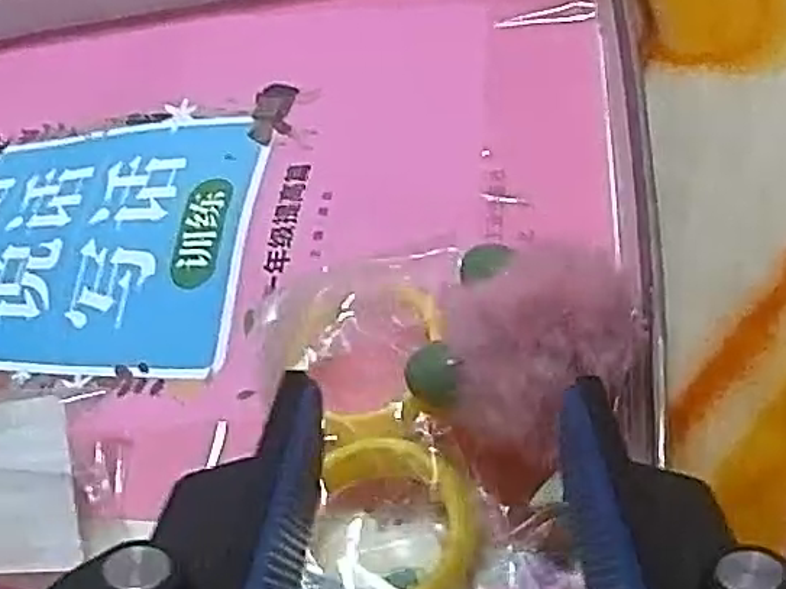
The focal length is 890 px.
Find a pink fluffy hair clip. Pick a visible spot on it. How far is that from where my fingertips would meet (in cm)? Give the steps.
Where the fingertips would meet: pixel (450, 430), depth ≈ 12.9 cm
Pink fluffy hair clip: pixel (539, 317), depth ≈ 15.7 cm
Forward = object depth − fingertip depth = 15.7 − 12.9 = 2.8 cm
Right of the fingertips ≈ 1.6 cm
Down from the fingertips ≈ -1.3 cm
Distance = √(forward² + right² + down²) = √(2.8² + 1.6² + (-1.3)²) = 3.5 cm
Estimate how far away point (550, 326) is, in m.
0.16
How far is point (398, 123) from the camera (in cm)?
24.6
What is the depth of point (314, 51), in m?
0.28
